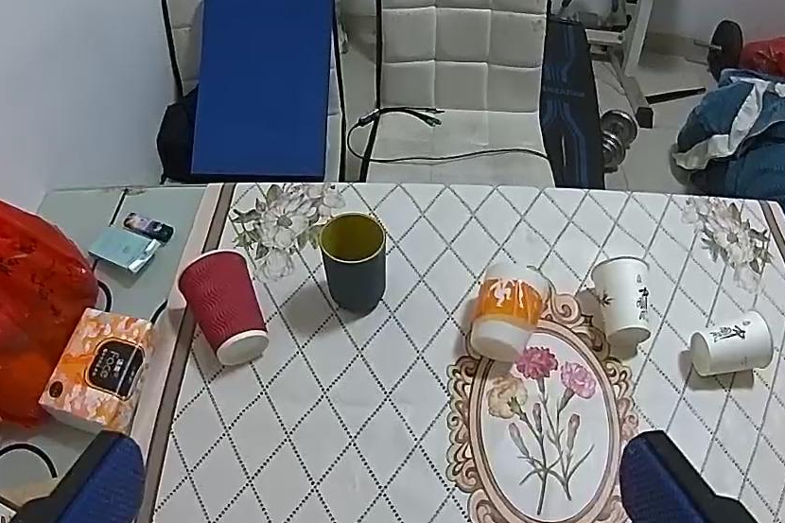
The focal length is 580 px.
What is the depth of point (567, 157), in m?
1.68
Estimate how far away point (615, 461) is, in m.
0.54
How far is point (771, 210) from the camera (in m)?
0.76
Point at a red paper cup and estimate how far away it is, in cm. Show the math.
Pixel: (215, 281)
Edge pixels: (206, 254), (242, 362)
Size in pixels = √((242 - 206)² + (362 - 254)²) = 114 px
Real size ≈ 12.5 cm
Depth = focal length × real size / size in pixels = 580 × 12.5 / 114 = 63.6 cm
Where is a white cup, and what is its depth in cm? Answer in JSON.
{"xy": [735, 345], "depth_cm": 55.6}
